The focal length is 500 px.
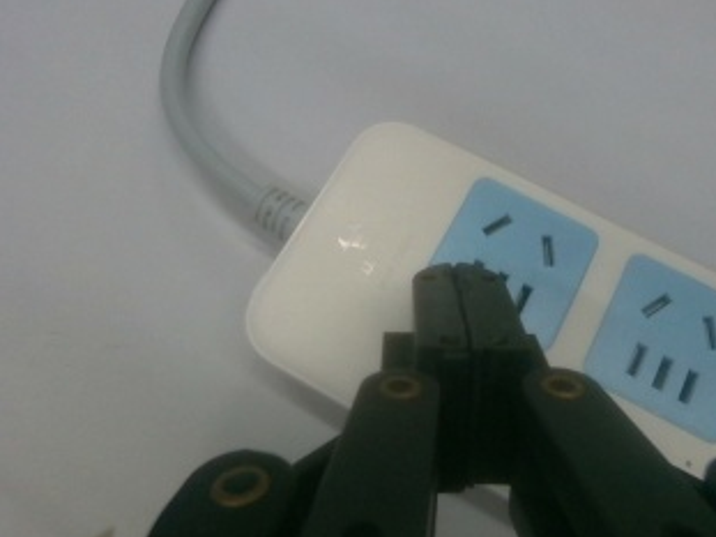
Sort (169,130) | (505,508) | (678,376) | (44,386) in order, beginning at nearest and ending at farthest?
(678,376), (505,508), (44,386), (169,130)

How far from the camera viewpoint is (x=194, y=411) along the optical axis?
0.144 metres

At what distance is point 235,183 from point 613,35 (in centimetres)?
14.2

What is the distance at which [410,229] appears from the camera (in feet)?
0.407

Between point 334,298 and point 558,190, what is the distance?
0.085 metres

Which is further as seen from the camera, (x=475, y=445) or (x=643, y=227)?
(x=643, y=227)

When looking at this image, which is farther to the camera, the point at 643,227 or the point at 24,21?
the point at 24,21

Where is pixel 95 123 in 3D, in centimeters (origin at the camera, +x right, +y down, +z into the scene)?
(-8.5, -4.8, 17.3)

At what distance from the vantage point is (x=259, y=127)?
0.554ft

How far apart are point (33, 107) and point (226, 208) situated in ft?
0.250

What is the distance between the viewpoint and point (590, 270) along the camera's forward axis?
11.6 cm

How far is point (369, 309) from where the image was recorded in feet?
0.389

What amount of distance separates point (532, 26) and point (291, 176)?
0.102m

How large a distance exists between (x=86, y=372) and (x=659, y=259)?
15.7 centimetres

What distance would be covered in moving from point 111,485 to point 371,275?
9.1cm

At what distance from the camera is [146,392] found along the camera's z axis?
0.480ft

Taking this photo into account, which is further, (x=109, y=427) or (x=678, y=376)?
(x=109, y=427)

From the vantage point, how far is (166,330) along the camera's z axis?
0.151 meters

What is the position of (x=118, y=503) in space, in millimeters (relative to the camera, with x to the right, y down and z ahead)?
(-63, 62, 138)

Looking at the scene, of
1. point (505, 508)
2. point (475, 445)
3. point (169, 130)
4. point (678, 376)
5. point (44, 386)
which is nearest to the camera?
point (475, 445)

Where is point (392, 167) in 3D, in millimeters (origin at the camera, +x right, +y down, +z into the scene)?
(9, -26, 130)

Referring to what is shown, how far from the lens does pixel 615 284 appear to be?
115mm

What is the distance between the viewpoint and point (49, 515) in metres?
0.139
